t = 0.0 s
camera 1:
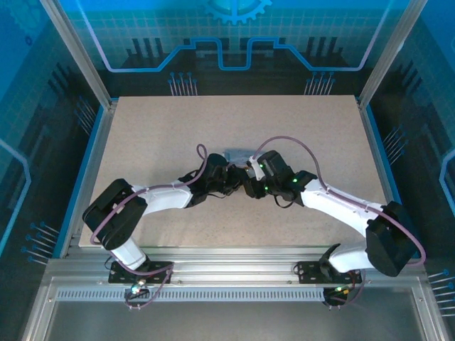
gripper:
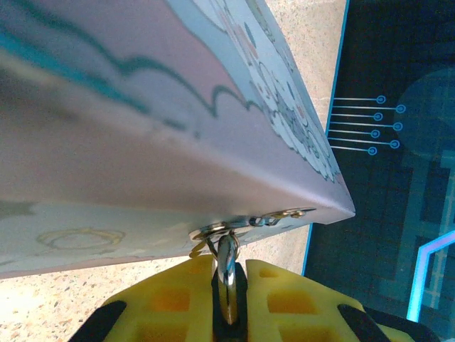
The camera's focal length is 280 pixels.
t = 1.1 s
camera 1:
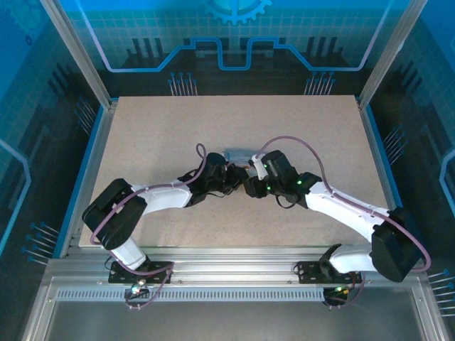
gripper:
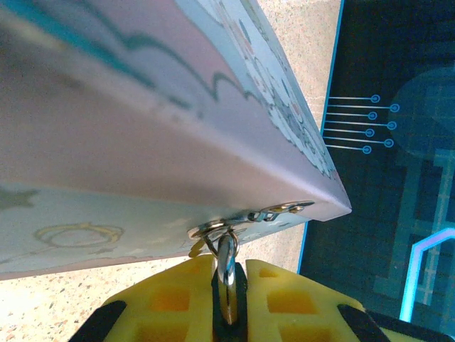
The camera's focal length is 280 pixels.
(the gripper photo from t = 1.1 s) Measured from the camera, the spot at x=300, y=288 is 0.070 metres away.
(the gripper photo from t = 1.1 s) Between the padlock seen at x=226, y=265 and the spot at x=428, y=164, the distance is 0.614 metres.
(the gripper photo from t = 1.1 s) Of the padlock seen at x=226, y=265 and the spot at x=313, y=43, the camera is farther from the spot at x=313, y=43.
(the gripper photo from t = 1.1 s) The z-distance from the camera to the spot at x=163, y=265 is 0.221 metres.
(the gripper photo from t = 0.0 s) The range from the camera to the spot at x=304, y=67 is 0.416 metres.
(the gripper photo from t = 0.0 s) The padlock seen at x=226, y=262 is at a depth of 0.067 metres.
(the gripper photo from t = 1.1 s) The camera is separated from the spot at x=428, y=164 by 0.534 metres.
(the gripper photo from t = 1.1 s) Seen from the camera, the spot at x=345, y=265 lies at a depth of 0.599 metres.
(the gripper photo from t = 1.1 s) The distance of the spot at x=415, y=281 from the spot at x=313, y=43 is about 0.486 metres.
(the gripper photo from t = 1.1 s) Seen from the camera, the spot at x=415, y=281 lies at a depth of 0.533 metres.
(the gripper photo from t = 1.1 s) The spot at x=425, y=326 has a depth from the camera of 0.520 metres.
